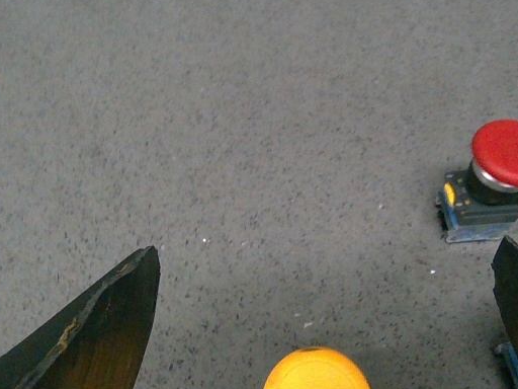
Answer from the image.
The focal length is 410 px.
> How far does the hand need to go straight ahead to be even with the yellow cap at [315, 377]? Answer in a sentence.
Along where the gripper points, the separation between its tips and the yellow cap at [315, 377] is 0.2 inches.
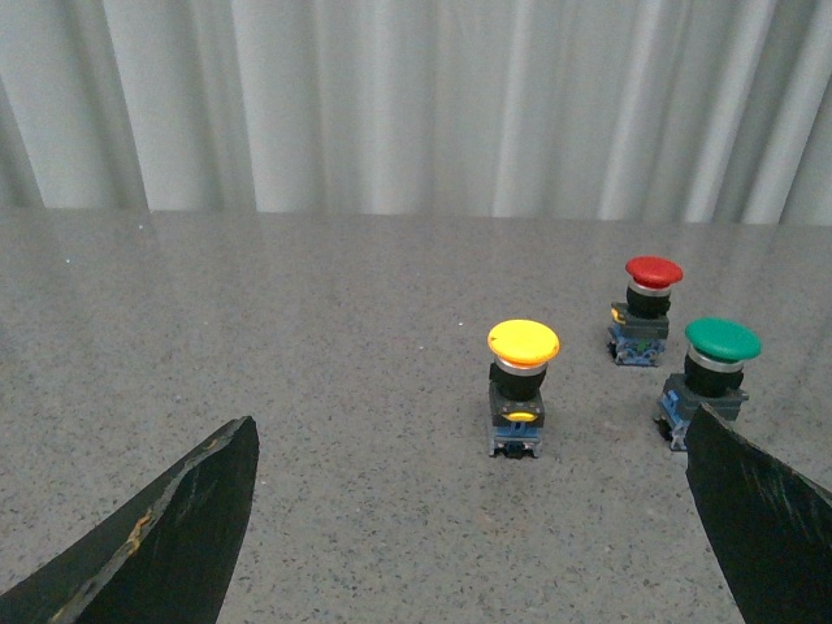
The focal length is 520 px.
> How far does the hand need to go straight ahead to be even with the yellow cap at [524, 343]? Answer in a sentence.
Along where the gripper points, the separation between its tips and the yellow cap at [524, 343] is 6.3 inches.
